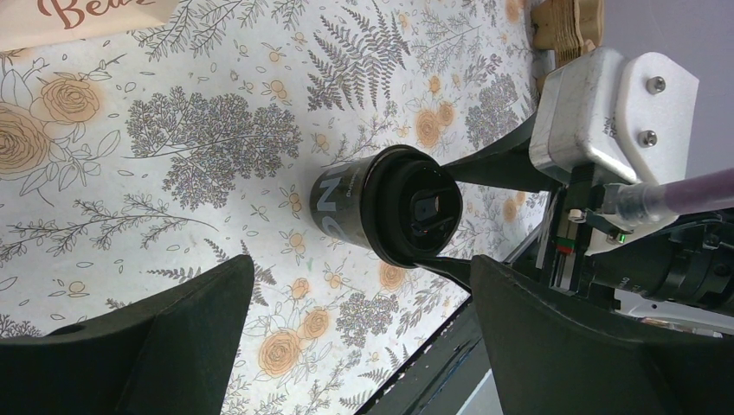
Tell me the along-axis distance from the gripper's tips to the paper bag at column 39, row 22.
0.128 m
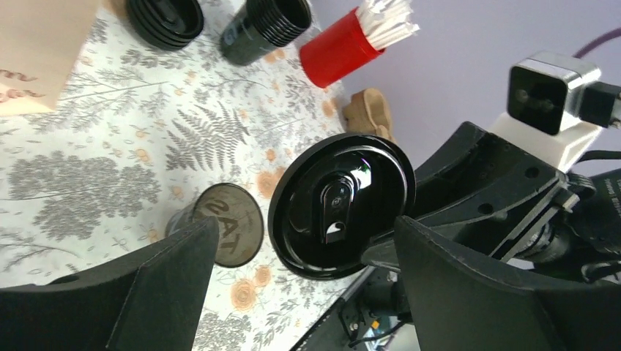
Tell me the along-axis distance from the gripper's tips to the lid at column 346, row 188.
0.025 m
